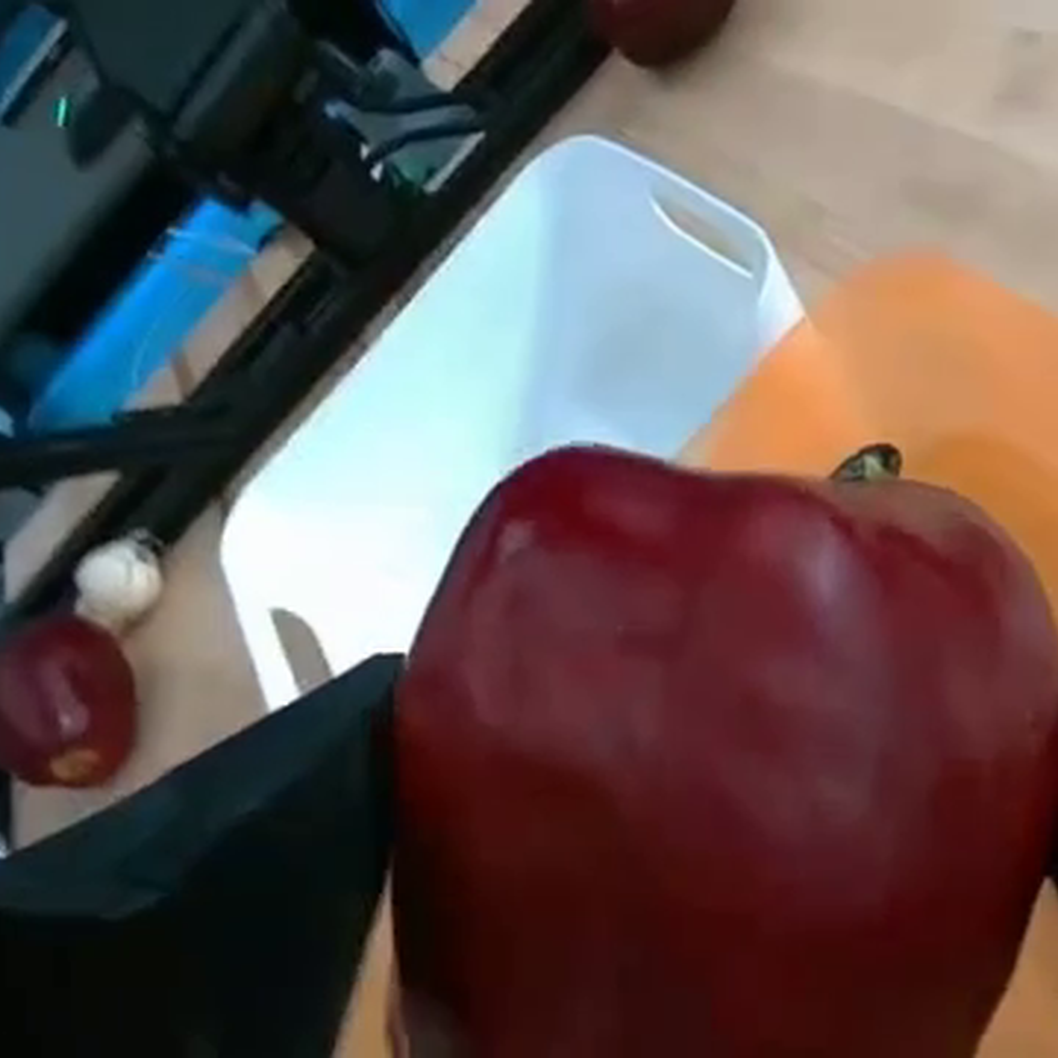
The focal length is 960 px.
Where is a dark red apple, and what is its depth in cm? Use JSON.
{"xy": [60, 706], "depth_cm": 43.9}
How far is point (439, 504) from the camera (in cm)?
38.0
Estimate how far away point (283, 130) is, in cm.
44.6
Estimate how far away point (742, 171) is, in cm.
39.7
